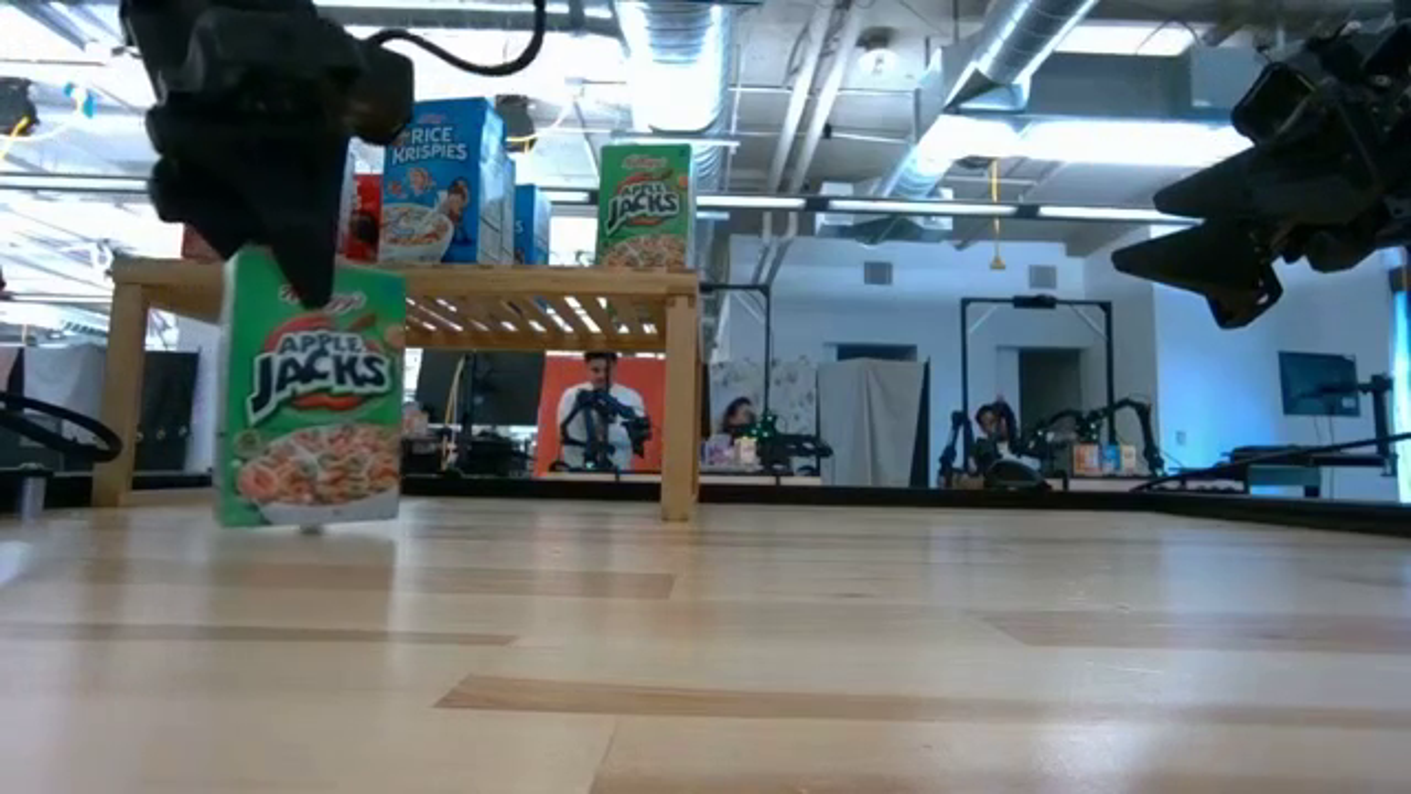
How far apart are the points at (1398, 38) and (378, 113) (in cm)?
45.2
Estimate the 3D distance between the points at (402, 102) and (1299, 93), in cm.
45.2
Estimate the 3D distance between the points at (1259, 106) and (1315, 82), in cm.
3.5
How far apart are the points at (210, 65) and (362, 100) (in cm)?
11.1
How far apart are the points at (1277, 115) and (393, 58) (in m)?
0.459
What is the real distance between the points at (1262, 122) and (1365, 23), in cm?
5.9
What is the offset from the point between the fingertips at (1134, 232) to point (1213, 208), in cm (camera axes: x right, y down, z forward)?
1.3, -0.2, -3.9
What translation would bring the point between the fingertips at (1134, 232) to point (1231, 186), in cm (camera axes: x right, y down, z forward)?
2.0, -1.2, -4.0
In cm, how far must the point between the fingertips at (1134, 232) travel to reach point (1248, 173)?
5.3
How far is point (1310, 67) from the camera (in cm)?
35.5
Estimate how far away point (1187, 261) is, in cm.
39.0
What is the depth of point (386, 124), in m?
0.382
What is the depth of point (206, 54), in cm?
25.1
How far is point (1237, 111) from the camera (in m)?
0.399
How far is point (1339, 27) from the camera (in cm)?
34.1
